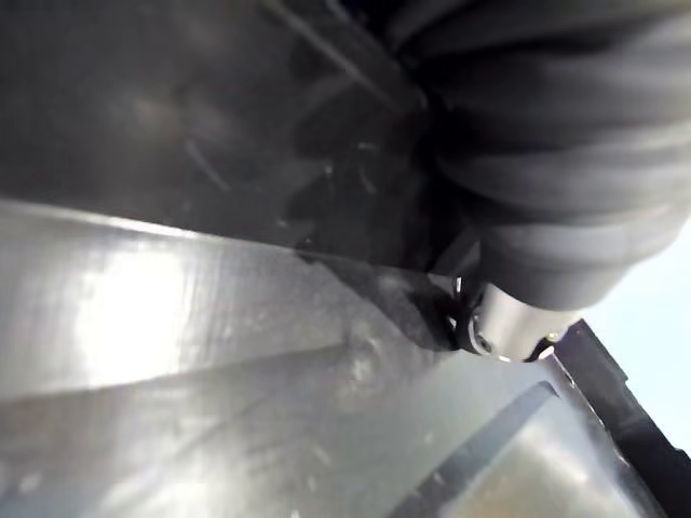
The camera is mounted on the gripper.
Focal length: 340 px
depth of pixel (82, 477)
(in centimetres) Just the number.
9.6
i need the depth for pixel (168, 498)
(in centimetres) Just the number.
10.7
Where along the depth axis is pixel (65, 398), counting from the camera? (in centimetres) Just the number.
10.2
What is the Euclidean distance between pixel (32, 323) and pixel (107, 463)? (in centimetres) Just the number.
4.9
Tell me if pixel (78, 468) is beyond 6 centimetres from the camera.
yes
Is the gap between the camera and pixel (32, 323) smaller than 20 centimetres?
yes
